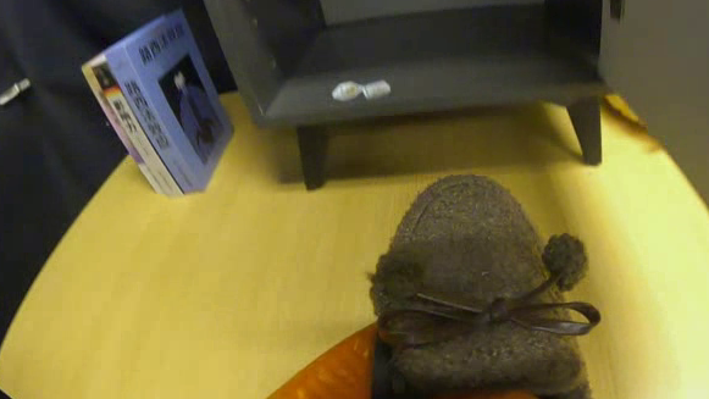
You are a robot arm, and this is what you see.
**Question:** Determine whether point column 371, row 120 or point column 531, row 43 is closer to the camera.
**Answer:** point column 531, row 43

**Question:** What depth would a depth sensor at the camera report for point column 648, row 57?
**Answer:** around 19.3 centimetres

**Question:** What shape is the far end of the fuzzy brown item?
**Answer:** Rounded

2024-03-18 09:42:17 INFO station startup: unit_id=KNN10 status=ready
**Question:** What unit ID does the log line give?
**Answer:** KNN10

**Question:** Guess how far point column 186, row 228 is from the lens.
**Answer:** around 47.7 centimetres

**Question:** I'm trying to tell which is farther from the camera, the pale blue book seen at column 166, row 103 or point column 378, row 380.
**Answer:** the pale blue book seen at column 166, row 103

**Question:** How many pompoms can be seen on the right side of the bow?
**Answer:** One

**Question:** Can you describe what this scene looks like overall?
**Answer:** A fuzzy brown slipper-like item with a bow is held by orange gripper fingers above a yellowish wooden surface. Behind it is a dark cabinet on short legs with a small white item in it, and books stand upright to the left. The background on the left is dark.

